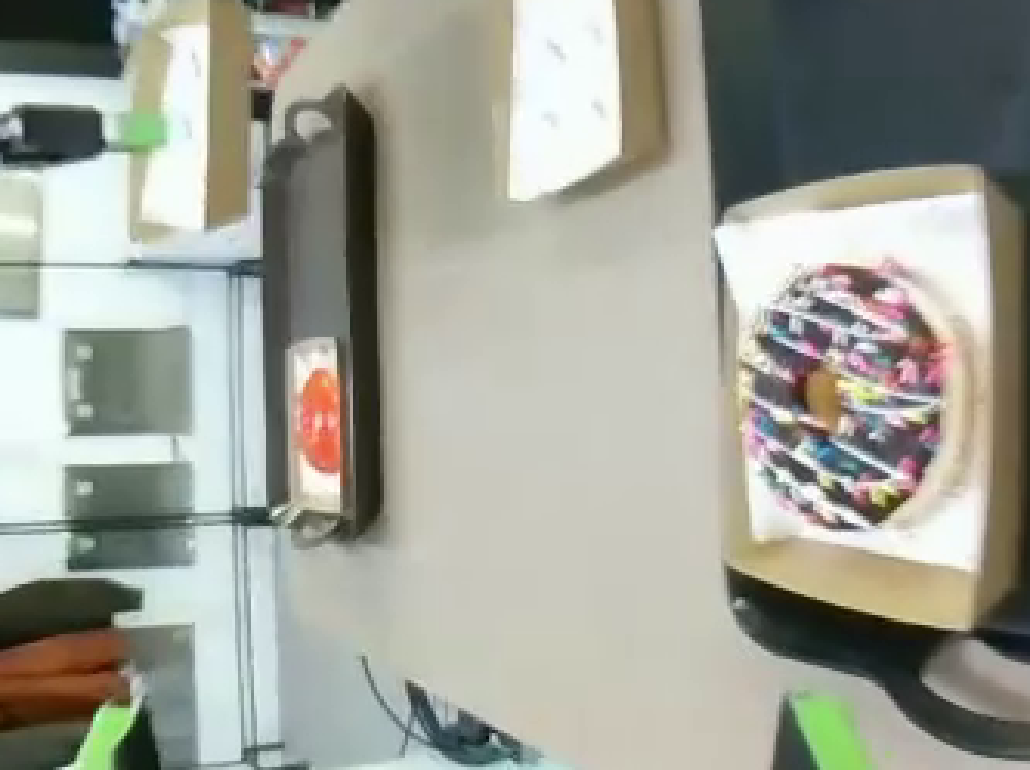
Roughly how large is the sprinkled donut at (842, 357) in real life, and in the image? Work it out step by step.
True size ≈ 9.2 cm
Edges: (844, 264), (844, 530)
Size in the image = 530 − 264 = 266 px
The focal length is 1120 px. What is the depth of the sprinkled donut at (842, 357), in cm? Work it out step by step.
Distance from the camera = focal length × true size ÷ size in the image = 1120 × 9.2 ÷ 266 = 38.7 cm
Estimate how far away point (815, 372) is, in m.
0.38
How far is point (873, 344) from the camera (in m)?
0.35
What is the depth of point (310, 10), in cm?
324.8
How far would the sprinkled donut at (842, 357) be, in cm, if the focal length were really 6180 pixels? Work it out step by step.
Distance from the camera = focal length × true size ÷ size in the image = 6180 × 9.2 ÷ 266 = 213.7 cm
